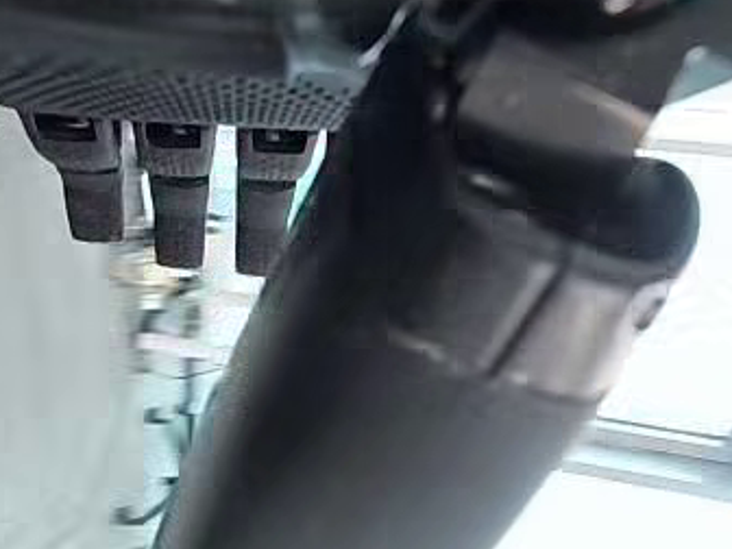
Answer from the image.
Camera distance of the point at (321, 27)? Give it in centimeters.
5.7

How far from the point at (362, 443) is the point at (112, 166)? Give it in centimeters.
10.4

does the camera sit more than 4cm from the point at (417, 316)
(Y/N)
Y

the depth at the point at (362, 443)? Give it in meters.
0.061

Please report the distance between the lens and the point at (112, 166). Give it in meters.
0.140

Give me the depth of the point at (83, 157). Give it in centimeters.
13.1

